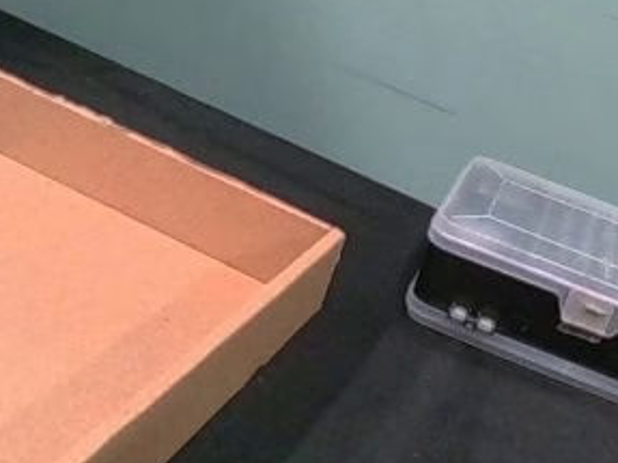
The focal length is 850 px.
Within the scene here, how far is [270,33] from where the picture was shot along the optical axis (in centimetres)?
79.2

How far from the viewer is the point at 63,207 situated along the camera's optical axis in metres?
0.391

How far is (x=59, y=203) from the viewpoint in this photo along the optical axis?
1.289ft

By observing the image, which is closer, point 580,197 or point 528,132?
point 580,197

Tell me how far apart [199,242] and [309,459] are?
0.124m

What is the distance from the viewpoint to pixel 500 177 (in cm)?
41.1

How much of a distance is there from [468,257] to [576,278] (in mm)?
47

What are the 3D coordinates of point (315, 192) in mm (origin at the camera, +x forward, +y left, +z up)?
(456, -5, 21)

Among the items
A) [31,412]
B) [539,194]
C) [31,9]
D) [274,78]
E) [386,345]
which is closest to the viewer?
[31,412]

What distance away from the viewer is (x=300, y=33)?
0.777 m

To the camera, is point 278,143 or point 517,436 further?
point 278,143

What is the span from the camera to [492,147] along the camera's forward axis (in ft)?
2.391

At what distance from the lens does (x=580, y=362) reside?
0.359 m

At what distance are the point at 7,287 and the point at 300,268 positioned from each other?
109mm

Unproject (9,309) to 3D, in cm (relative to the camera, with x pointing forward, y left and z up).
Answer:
(32.7, 10.6, -2.8)

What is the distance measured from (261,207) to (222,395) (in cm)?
9.2

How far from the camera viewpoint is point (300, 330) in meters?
0.358

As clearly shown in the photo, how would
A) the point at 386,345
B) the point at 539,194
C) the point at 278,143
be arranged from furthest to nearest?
the point at 278,143 → the point at 539,194 → the point at 386,345

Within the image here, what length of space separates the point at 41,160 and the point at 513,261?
0.714 ft

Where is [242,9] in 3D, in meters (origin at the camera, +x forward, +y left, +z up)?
(0.796, 0.059, 0.204)

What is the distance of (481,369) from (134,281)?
149 mm

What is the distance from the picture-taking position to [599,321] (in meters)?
0.347

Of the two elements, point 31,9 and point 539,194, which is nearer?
point 539,194
